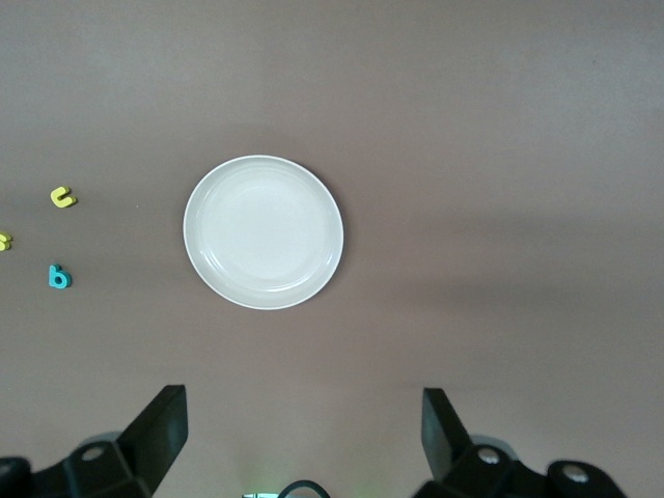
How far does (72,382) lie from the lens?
607mm

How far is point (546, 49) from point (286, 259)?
39.4cm

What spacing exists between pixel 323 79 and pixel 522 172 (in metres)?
0.27

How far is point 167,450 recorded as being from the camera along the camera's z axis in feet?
0.44

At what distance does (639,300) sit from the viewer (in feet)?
1.75

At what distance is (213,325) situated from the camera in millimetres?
568

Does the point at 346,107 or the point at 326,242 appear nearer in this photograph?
the point at 346,107

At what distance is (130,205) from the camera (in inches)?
20.47

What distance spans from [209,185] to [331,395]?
347mm

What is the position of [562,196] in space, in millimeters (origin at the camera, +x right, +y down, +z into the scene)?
(285, -67, 497)

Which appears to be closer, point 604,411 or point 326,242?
point 326,242

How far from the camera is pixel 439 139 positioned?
0.48m

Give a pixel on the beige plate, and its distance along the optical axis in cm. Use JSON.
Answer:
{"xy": [264, 232], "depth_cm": 52.0}

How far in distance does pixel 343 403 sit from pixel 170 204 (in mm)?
374

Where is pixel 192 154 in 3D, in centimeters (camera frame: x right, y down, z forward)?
(-17.7, -12.0, 49.8)

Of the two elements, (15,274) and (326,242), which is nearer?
(326,242)

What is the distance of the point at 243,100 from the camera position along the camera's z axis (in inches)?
18.78

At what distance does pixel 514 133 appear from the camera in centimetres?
47.7
